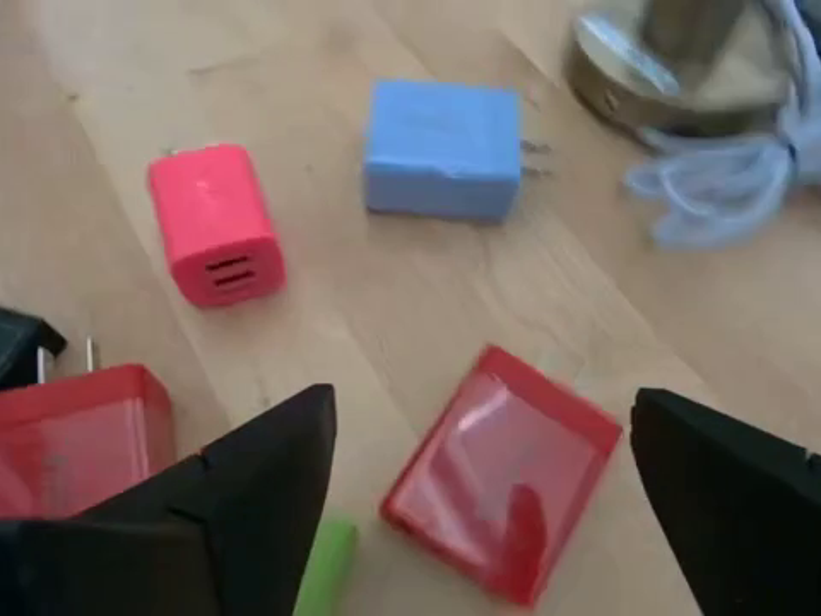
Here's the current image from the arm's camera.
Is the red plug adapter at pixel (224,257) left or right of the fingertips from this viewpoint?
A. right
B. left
B.
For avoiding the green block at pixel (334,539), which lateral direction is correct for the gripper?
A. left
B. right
B.
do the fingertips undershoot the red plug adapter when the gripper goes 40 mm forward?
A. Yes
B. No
A.
